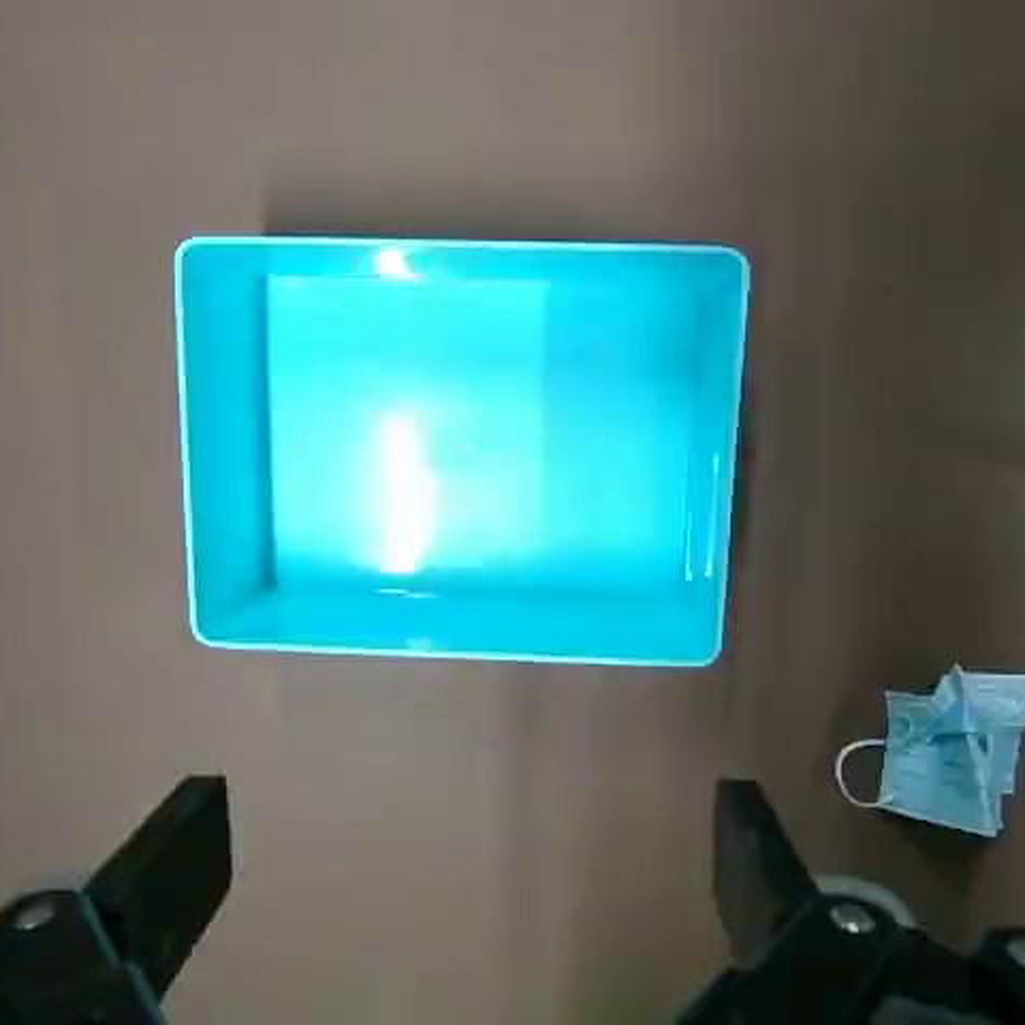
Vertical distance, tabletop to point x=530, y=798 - 0.0 cm
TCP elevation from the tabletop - 43.0 cm
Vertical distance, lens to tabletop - 57.4 cm
